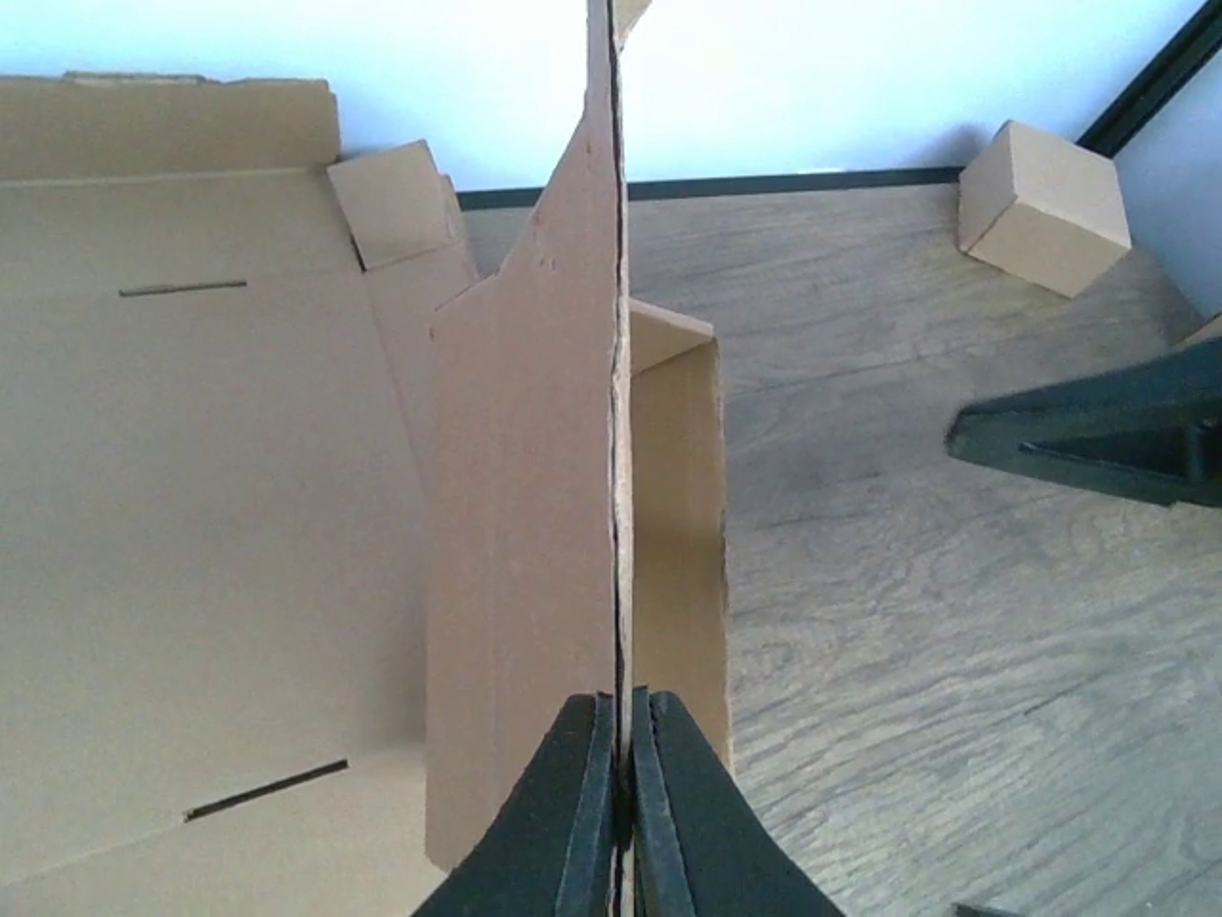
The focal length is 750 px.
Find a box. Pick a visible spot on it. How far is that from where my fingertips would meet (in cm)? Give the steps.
Where the fingertips would meet: pixel (623, 737), depth ≈ 9.5 cm
Box: pixel (1041, 209), depth ≈ 56.4 cm
Forward = object depth - fingertip depth = 56.4 - 9.5 = 46.9 cm
Right of the fingertips ≈ 32.1 cm
Down from the fingertips ≈ -22.9 cm
Straight-line distance = √(forward² + right² + down²) = √(46.9² + 32.1² + (-22.9)²) = 61.3 cm
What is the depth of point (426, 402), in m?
0.390
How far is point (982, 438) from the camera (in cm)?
15.7
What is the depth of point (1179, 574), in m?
0.495
